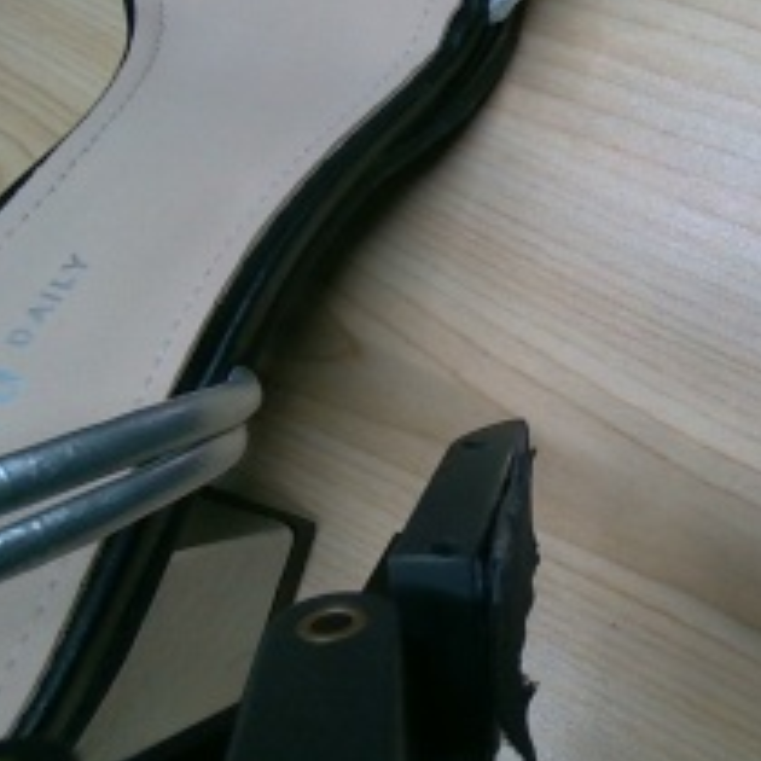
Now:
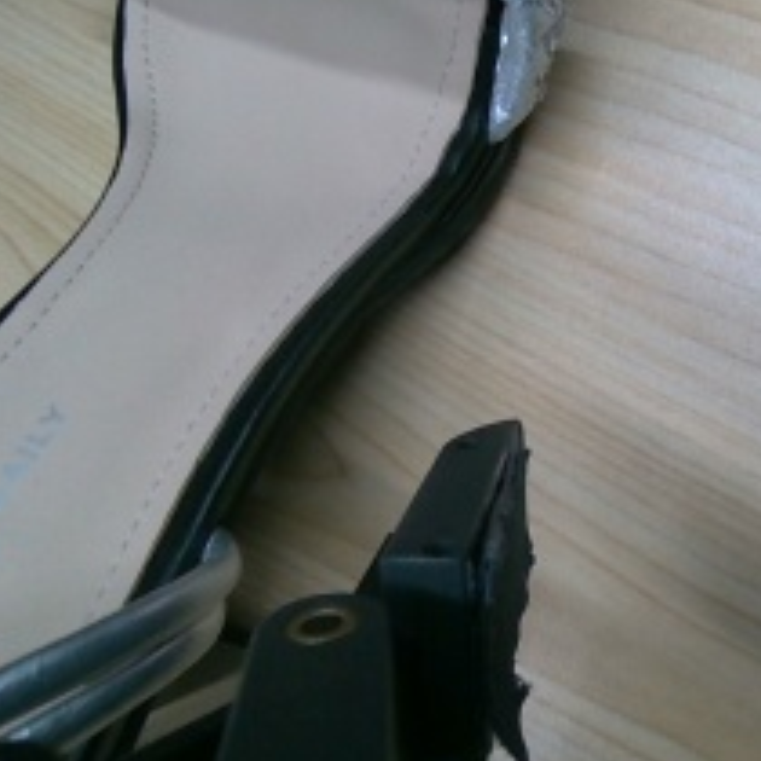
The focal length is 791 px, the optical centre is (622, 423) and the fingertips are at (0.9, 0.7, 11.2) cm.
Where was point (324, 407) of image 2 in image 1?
[333, 287]
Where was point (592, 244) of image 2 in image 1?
[596, 123]
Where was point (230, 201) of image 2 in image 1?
[237, 78]
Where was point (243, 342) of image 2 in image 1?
[255, 198]
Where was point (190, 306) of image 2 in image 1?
[202, 169]
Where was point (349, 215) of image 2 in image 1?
[352, 87]
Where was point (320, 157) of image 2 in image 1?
[324, 36]
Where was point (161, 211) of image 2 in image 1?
[171, 89]
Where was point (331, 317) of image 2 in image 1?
[337, 181]
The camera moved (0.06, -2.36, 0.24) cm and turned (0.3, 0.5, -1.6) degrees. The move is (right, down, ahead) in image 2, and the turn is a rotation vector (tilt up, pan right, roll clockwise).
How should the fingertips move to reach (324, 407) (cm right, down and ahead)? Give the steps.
In image 1: (333, 287)
Lens distortion: small
With the camera's turn undone = (333, 287) rotated by (-0.3, -0.5, 1.6) degrees = (329, 283)
Shift in y = 283 − 407 = -124 px
Pixels from centre = 283 − 423 = -140 px
Depth = (focal length × move down − pixels from centre × move ahead) / shift = (791 × (-2.36) − (-140) × 0.24) / (-124) = (-1866.76 − (-33.6)) / (-124) = -1833.16 / (-124) = 14.8 cm
Right of the camera = (x − centre x) × depth / focal length = (324 − 622) × 14.8 / 791 = -5.6 cm
Down from the camera = (y − centre y) × depth / focal length = (407 − 423) × 14.8 / 791 = -0.3 cm
Offset = (right, down, depth) − fingertips = (-5.6, -0.3, 14.8) − (0.9, 0.7, 11.2) = (-6.5, -1.0, 3.6) cm
Between the fingers? no
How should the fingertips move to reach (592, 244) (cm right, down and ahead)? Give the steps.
In image 1: (596, 123)
Lens distortion: small
With the camera's turn undone = (596, 123) rotated by (-0.3, -0.5, 1.6) degrees = (597, 127)
Shift in y = 127 − 244 = -117 px
Pixels from centre = 127 − 423 = -296 px
Depth = (focal length × move down − pixels from centre × move ahead) / shift = (791 × (-2.36) − (-296) × 0.24) / (-117) = (-1866.76 − (-71.04)) / (-117) = -1795.72 / (-117) = 15.3 cm
Right of the camera = (x − centre x) × depth / focal length = (592 − 622) × 15.3 / 791 = -0.6 cm
Down from the camera = (y − centre y) × depth / focal length = (244 − 423) × 15.3 / 791 = -3.5 cm
Offset = (right, down, depth) − fingertips = (-0.6, -3.5, 15.3) − (0.9, 0.7, 11.2) = (-1.5, -4.2, 4.1) cm
Between the fingers? no
